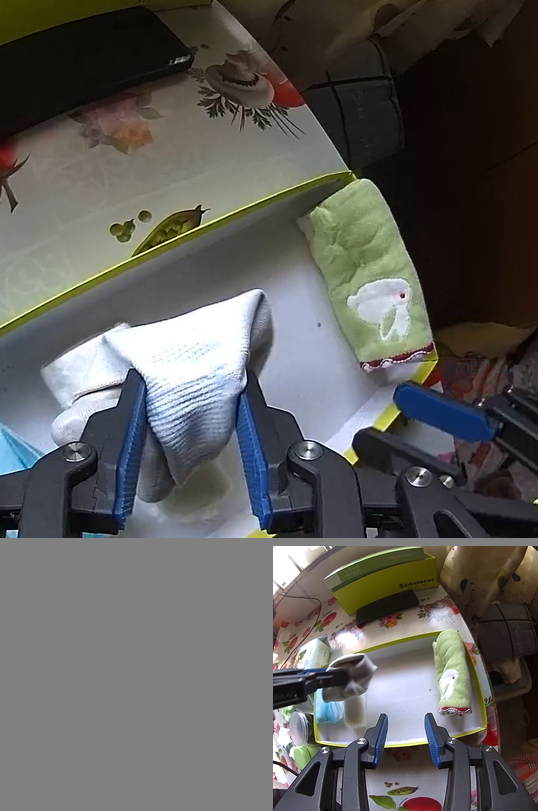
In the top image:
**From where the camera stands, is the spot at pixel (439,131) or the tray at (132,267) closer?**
the tray at (132,267)

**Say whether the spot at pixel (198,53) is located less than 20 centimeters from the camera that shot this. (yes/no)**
no

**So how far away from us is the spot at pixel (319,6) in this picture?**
approx. 32.9 centimeters

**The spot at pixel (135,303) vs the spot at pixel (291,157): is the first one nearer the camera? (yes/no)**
yes

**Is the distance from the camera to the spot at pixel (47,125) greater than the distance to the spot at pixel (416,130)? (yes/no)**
no

